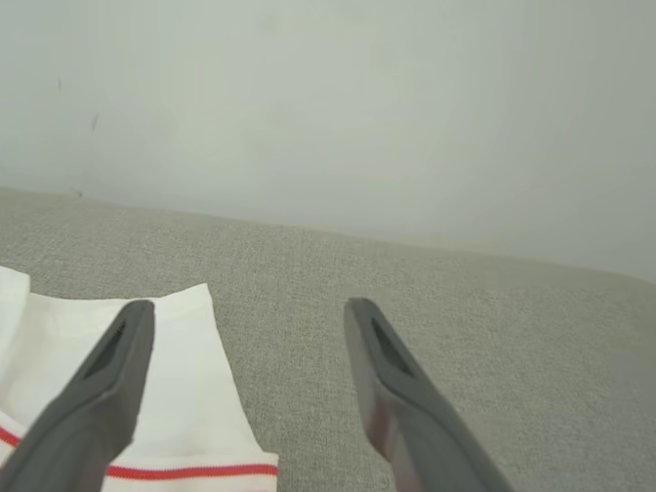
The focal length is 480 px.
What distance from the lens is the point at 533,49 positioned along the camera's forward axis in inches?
17.24

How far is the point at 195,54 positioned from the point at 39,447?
0.43 m

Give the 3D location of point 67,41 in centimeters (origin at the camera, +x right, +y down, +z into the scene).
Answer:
(-24.3, -19.3, 42.4)

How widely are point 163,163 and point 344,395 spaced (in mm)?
359

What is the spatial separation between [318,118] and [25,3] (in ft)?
0.94

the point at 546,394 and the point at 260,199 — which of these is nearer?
the point at 546,394

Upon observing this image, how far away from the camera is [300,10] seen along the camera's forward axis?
0.42 m

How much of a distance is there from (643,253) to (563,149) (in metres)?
0.16

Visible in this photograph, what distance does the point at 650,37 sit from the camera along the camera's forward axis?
0.43 meters

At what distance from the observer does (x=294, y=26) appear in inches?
16.67

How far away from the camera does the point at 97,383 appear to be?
0.08 meters

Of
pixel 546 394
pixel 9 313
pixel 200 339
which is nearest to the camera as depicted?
pixel 9 313

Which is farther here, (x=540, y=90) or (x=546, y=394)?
(x=540, y=90)

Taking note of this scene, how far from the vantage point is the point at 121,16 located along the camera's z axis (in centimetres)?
41.4

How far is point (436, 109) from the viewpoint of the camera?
1.526ft

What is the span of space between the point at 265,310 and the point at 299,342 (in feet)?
0.10

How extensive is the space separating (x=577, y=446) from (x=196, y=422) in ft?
0.57

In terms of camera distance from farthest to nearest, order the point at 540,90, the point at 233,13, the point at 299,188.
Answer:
the point at 299,188 > the point at 540,90 > the point at 233,13

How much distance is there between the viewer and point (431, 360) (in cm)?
25.8

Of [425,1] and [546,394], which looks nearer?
[546,394]

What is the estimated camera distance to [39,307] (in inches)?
8.62

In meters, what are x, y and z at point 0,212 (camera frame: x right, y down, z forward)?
(-0.224, -0.024, 0.303)

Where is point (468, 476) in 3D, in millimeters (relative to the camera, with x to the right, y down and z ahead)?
(19, 31, 67)
